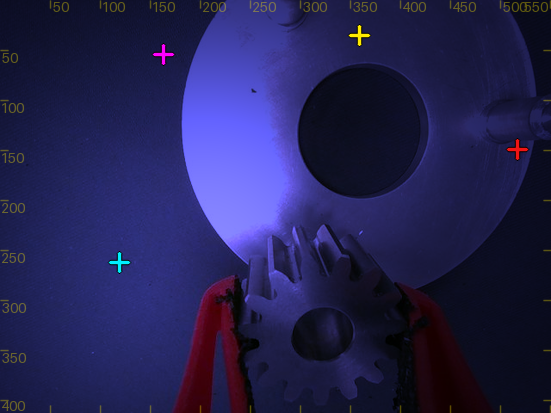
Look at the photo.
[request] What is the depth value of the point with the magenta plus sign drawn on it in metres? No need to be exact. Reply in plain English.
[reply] Somewhere near 0.12m.
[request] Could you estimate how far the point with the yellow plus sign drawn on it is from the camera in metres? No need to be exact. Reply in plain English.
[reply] Roughly 0.12m from the viewpoint.
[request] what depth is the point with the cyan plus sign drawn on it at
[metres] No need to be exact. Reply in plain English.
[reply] Roughly 0.14m from the viewpoint.
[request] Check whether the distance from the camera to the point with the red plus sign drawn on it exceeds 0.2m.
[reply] no
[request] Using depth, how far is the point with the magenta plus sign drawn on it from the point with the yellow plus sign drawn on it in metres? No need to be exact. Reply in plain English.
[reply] Straight line: 0.07m.
